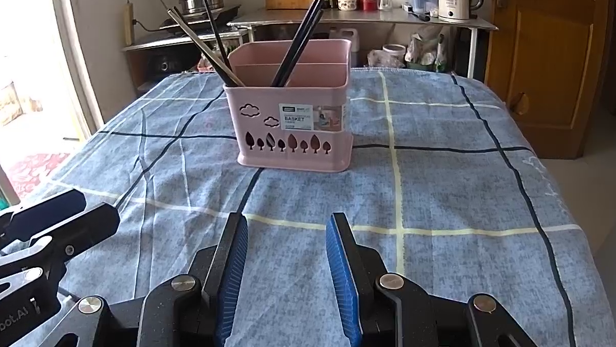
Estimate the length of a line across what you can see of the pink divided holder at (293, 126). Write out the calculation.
Physical span ≈ 14.1 cm
Edge pixels: (229, 108), (347, 105)
Span in the image = sqrt((347 - 229)^2 + (108 - 105)^2) = 118 px
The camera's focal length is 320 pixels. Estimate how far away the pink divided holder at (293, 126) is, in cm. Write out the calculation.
Distance from the camera = focal length * physical span / span in the image = 320 * 14.1 / 118 = 38.2 cm
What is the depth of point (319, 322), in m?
0.22
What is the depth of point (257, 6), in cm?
172.4
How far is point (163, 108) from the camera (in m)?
0.62
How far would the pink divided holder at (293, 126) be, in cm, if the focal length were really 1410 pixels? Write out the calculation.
Distance from the camera = focal length * physical span / span in the image = 1410 * 14.1 / 118 = 168.5 cm
